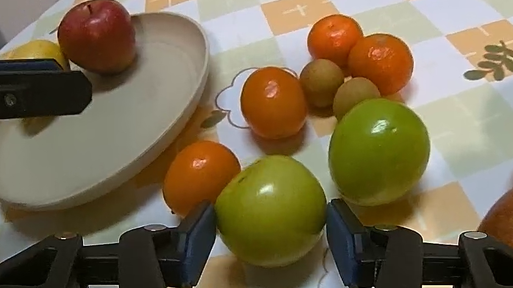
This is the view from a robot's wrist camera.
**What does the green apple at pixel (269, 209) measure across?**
About 3.9 cm across.

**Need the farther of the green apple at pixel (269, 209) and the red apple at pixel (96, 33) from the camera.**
Probably the red apple.

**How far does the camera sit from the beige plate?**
I'd say 26.0 cm.

